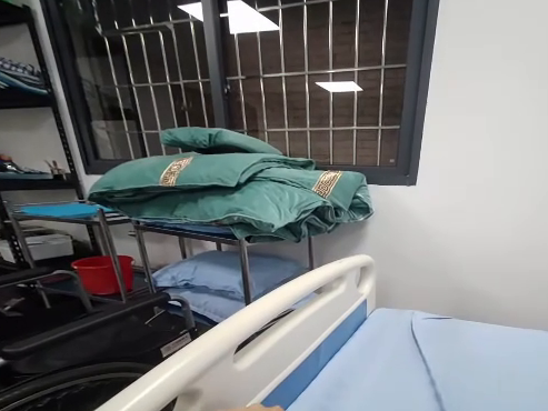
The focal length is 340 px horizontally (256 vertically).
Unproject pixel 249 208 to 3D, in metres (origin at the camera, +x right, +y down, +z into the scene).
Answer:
(-0.059, 0.015, 0.976)

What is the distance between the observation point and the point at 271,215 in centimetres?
95.9

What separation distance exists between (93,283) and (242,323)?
1738 millimetres

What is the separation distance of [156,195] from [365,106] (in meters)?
1.341

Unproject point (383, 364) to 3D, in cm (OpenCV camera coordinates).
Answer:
(22.7, 45.1, 64.7)

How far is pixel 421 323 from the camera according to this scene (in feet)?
2.650

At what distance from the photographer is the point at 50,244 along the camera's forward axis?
86.33 inches

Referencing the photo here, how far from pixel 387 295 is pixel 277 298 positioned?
1081 millimetres

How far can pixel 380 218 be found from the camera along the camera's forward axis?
135.8 centimetres

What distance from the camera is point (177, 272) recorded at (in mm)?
1605

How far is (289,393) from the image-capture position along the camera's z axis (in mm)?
544

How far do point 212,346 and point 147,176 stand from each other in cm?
106.2

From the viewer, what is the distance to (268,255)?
1.520 m

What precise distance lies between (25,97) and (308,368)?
2.137 meters

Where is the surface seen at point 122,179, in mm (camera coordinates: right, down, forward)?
(-496, -100, 1401)

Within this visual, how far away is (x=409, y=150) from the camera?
4.218 ft

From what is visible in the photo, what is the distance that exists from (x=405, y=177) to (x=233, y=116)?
0.911 m

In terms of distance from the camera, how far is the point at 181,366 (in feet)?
1.196
